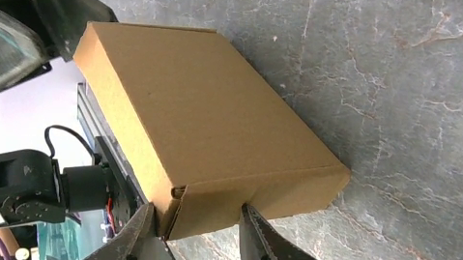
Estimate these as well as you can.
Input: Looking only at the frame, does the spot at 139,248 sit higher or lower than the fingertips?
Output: Lower
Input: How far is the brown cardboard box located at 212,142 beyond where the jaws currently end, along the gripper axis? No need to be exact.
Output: About 0.02 m
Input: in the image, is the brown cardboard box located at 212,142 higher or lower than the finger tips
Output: Higher
